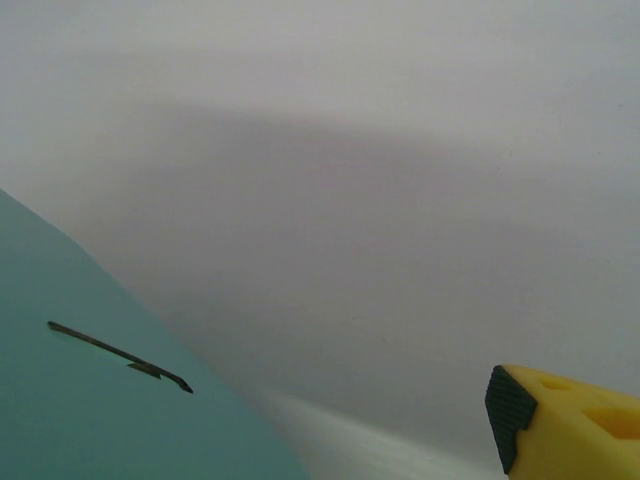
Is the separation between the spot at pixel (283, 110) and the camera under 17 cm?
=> no
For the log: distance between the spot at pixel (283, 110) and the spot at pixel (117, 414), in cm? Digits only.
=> 21.2
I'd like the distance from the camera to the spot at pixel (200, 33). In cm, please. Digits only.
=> 31.2
